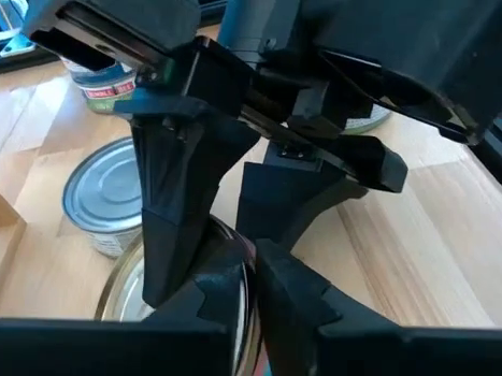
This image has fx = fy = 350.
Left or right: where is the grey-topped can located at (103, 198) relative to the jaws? left
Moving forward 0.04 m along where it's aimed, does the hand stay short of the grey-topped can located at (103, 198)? Yes
